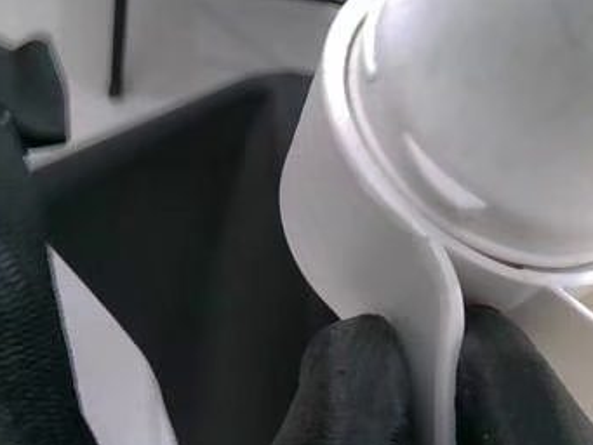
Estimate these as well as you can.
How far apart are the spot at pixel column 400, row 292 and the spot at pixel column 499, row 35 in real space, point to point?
approx. 1.3 in
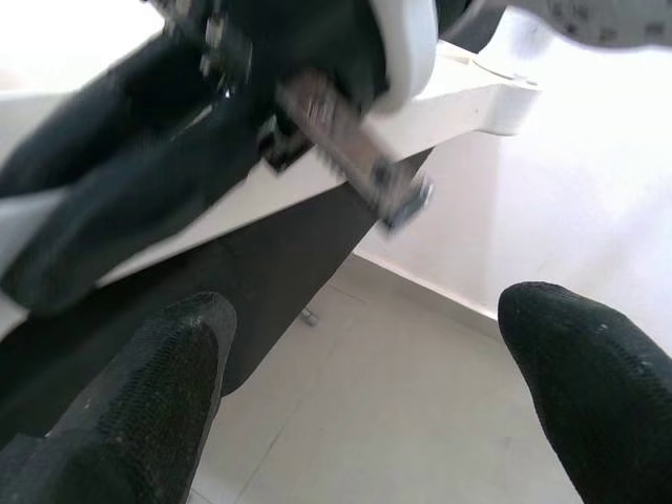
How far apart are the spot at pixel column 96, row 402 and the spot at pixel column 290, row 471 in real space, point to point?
approx. 32.6 in
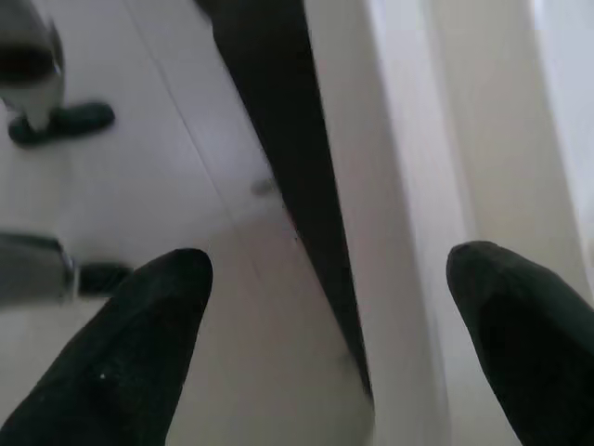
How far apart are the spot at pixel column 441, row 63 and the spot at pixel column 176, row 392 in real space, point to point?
approx. 4.5 in
